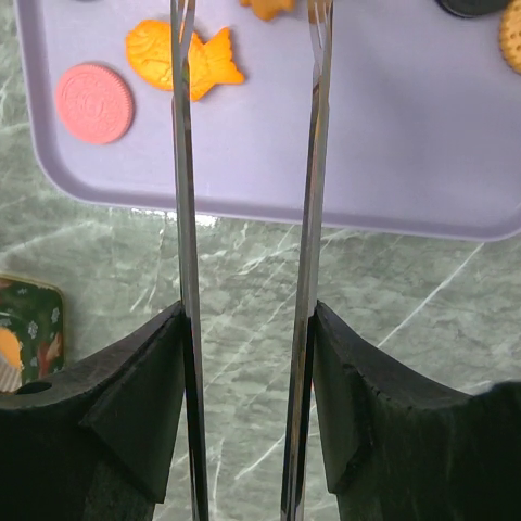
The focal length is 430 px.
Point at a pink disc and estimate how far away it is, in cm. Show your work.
Location: (93, 97)
Opposite edges: (94, 64), (94, 143)
Apparent span = 143 - 64 = 79 px
True span ~ 4.4 cm
Distance from the camera = focal length * true span / apparent span = 430 * 4.4 / 79 = 23.9 cm
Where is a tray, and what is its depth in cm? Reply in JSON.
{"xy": [449, 143], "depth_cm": 24.7}
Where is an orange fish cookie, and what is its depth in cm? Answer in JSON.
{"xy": [149, 42], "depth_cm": 22.2}
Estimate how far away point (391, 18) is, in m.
0.224
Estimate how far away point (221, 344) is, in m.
0.317
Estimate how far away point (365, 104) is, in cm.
24.2
